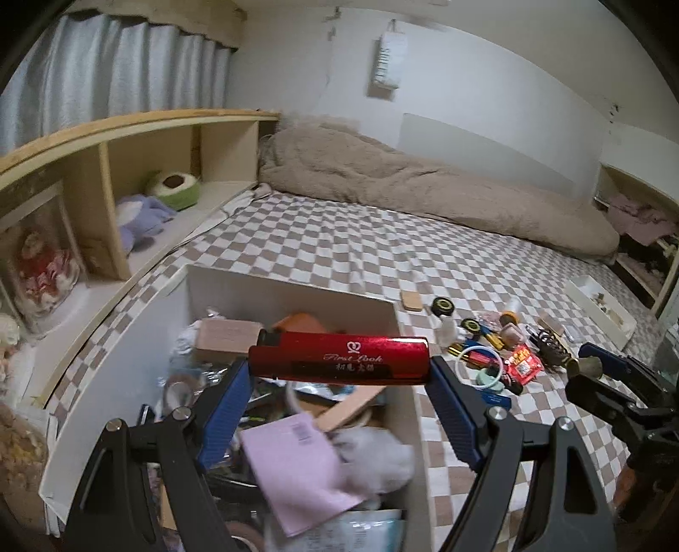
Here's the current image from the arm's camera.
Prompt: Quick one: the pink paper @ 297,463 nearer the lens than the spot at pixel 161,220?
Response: Yes.

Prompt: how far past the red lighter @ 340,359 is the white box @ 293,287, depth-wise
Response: 7.4 in.

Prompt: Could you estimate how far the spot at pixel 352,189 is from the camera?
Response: 35.4 in.

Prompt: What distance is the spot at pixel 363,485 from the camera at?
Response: 5.7 in.

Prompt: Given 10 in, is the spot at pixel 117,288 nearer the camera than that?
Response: No.

